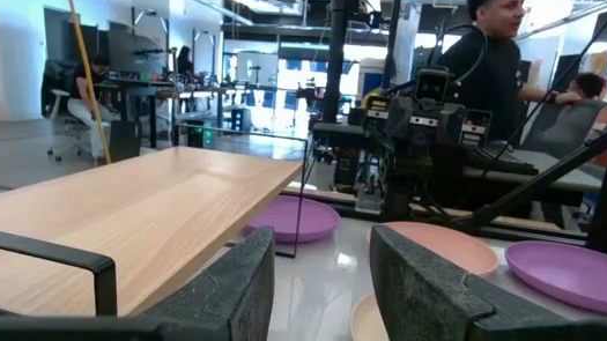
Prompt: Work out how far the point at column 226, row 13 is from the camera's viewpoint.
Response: around 487.0 cm

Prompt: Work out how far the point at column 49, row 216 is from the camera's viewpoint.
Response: around 23.7 cm

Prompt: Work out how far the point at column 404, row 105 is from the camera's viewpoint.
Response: around 57.8 cm

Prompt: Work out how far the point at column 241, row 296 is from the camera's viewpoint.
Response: around 6.4 cm

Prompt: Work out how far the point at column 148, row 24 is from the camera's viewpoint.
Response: around 470.8 cm

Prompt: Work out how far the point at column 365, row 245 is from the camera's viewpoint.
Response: around 63.6 cm

